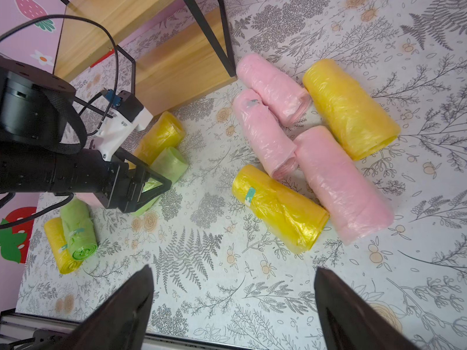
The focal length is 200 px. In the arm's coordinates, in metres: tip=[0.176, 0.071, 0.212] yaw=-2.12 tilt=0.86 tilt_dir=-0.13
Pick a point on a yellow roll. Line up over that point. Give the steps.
Yellow roll: at (349, 108)
Spot straight below the gripper: (292, 254)
Offset right in the picture ≈ 0.087 m
Offset up in the picture ≈ 0.166 m
Picture right, in the arm's axes = (cos(yaw), sin(yaw)) = (cos(-2.12), sin(-2.12)) = (-0.522, -0.853)
Picture up, in the arm's axes = (-sin(yaw), cos(yaw)) = (0.853, -0.522)
Move = offset right × picture right + offset up × picture up = 0.087 × (-0.522, -0.853) + 0.166 × (0.853, -0.522) = (0.096, -0.161) m
New position = tip + move = (0.176, 0.071) + (0.096, -0.161) = (0.272, -0.090) m
Distance to move = √(0.096² + (-0.161)²) = 0.187 m
Already lined up (within 0.02 m)? 0.187 ≥ 0.02, so no
